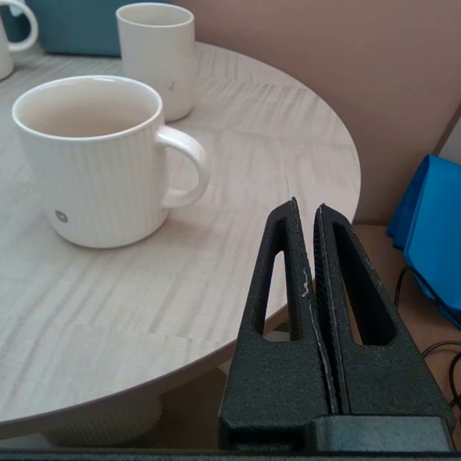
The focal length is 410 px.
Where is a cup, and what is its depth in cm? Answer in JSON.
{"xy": [91, 159], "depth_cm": 24.0}
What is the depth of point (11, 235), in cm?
29.4
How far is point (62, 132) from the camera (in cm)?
28.4
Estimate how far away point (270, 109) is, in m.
0.48
